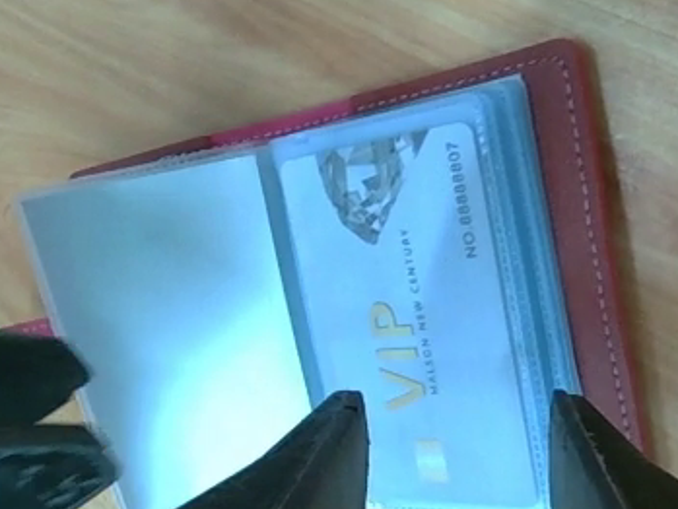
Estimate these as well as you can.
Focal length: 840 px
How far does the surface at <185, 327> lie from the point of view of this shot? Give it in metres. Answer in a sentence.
It's roughly 0.224 meters from the lens.
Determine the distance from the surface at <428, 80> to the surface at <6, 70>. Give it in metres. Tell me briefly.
About 0.153 meters.
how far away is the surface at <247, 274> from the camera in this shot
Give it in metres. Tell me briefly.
0.213 meters.
